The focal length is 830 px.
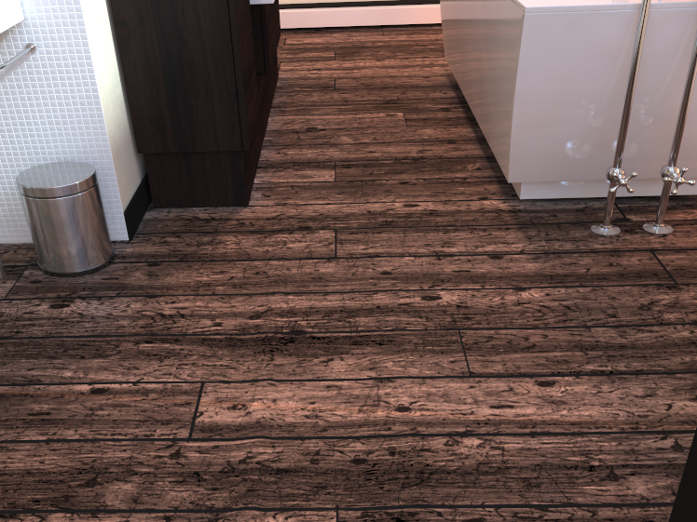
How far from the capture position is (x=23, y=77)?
230 cm

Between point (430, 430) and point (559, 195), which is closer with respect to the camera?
point (430, 430)

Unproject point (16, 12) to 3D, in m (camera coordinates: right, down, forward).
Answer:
(-0.87, -0.65, 2.16)

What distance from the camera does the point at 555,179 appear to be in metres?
2.66

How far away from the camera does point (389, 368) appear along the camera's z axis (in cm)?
190

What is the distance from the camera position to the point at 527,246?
246cm

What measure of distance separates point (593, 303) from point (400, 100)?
199cm

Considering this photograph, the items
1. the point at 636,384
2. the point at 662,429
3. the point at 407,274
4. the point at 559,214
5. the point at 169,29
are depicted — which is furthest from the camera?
the point at 559,214

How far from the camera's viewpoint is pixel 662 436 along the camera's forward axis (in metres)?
1.66

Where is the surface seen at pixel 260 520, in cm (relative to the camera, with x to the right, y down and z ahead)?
(-16, 47, 147)

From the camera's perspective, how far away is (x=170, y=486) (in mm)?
1555

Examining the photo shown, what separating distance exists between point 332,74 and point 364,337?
2633 millimetres

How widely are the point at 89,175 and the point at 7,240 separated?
0.48 m

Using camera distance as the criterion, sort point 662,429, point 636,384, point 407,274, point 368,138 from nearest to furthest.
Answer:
point 662,429 < point 636,384 < point 407,274 < point 368,138

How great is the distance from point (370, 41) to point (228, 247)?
2.95m

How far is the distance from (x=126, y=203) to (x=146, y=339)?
67 centimetres

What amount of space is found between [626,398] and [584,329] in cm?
29

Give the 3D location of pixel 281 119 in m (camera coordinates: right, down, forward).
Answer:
(-0.30, -0.62, 3.68)

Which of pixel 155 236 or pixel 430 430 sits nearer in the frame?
pixel 430 430

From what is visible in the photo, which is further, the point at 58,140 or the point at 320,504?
the point at 58,140

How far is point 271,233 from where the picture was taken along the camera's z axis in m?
2.59

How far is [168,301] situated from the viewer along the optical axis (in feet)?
7.21

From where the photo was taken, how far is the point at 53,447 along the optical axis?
65.4 inches
